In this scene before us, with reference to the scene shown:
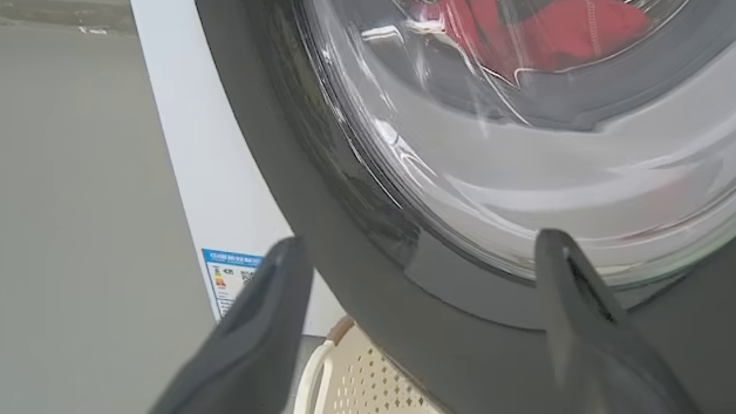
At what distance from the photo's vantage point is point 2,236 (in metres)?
0.772

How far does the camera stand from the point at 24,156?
2.927 feet

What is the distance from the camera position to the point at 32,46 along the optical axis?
1.178 meters

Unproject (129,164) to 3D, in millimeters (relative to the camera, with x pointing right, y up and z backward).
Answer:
(-341, 62, -871)

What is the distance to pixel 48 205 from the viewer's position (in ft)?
2.681

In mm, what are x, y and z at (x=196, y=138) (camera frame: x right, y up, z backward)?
(-135, 54, -473)

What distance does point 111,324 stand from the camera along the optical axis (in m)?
0.665

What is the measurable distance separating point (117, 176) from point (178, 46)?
49.2 cm

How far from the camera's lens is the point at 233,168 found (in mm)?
486

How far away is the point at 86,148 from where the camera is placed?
35.94 inches

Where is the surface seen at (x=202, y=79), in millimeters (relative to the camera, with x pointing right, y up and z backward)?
(-121, 94, -434)

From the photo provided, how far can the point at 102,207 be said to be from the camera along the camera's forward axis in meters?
0.810

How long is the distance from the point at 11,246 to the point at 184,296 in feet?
0.808

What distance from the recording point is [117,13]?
1121 mm
